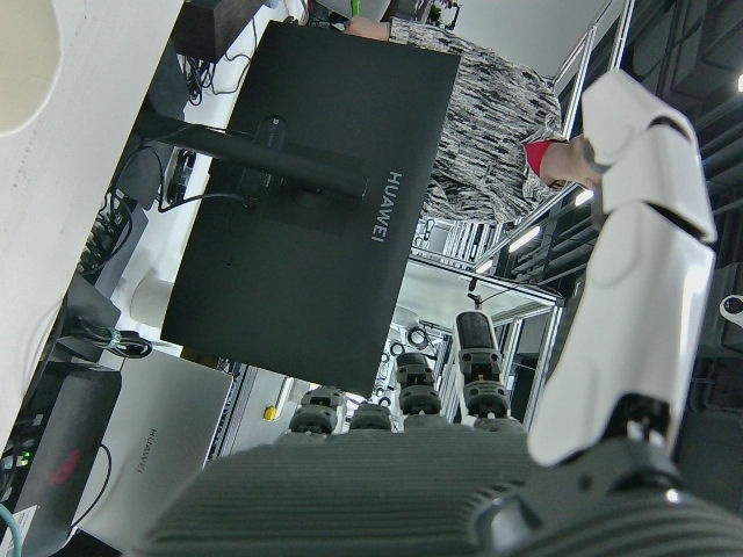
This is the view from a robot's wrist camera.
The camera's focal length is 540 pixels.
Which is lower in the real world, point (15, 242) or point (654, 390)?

It's point (15, 242).

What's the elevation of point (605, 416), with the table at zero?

Its height is 33.0 centimetres.

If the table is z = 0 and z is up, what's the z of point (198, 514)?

It's 26.8 centimetres up.

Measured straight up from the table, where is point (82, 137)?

Its height is 0.0 centimetres.

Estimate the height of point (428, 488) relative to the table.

Its height is 30.9 centimetres.

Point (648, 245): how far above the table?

Its height is 33.2 centimetres.

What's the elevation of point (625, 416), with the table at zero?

Its height is 33.3 centimetres.

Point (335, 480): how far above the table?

It's 29.2 centimetres up.

